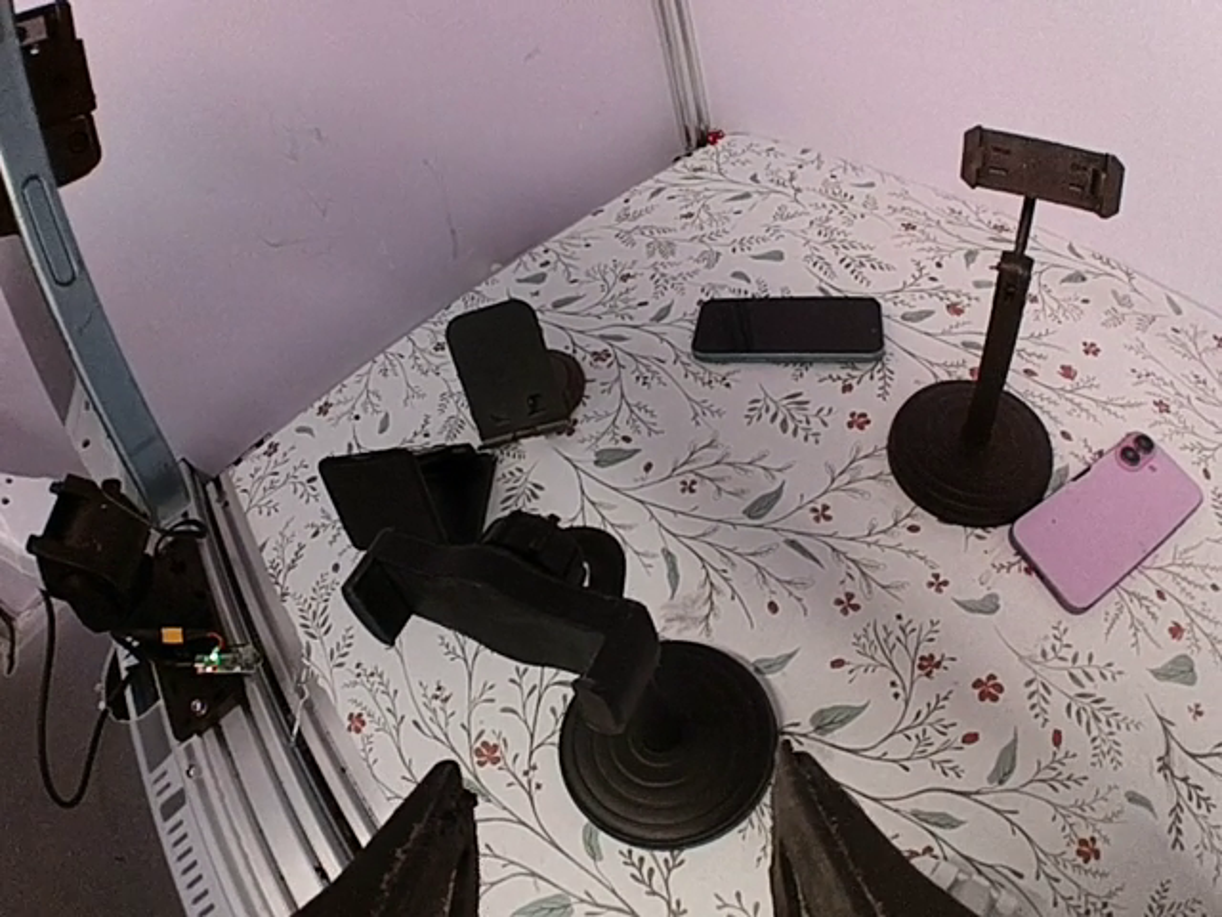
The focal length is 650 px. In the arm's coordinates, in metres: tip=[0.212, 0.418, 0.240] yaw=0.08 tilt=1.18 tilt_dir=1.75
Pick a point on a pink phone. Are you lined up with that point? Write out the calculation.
Pink phone: at (1106, 520)
Going straight down, the gripper lands at: (729, 878)
Error right in the image ≈ 0.254 m
Error up in the image ≈ 0.154 m
Image right, in the arm's axes = (cos(yaw), sin(yaw)) = (cos(0.08), sin(0.08)) = (0.997, 0.080)
Image up, in the arm's axes = (-sin(yaw), cos(yaw)) = (-0.080, 0.997)
Move = error right × image right + error up × image up = 0.254 × (0.997, 0.080) + 0.154 × (-0.080, 0.997) = (0.241, 0.174) m
Target = tip + move = (0.212, 0.418) + (0.241, 0.174) = (0.453, 0.592) m
Distance to move = √(0.241² + 0.174²) = 0.297 m
Lined up (within 0.02 m)? 0.297 ≥ 0.02, so no
